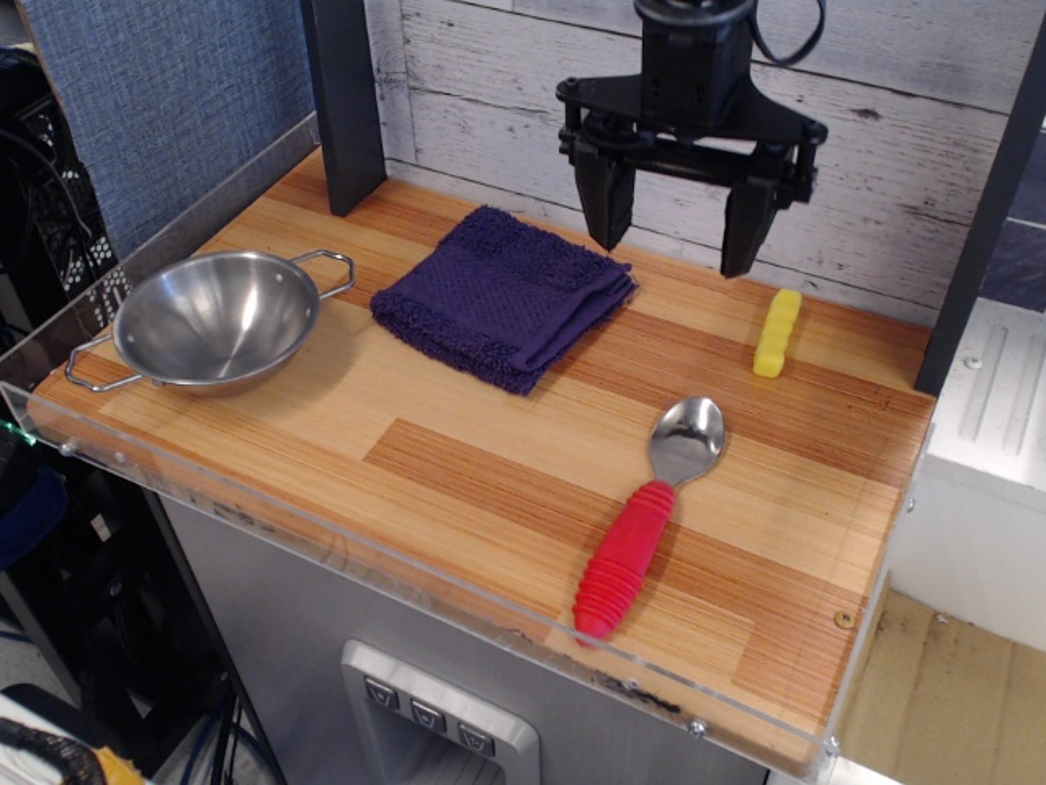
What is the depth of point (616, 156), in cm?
39.1
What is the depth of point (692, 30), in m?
0.32
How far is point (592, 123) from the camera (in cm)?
38.5
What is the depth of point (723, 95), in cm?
35.4
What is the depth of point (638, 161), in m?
0.39
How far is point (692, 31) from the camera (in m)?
0.32
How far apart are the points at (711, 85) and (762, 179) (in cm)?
3.9
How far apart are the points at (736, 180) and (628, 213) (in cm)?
6.3
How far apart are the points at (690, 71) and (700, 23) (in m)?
0.02
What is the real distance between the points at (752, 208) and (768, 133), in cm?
2.8
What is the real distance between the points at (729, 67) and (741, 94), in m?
0.02
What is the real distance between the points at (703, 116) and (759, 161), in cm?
2.7
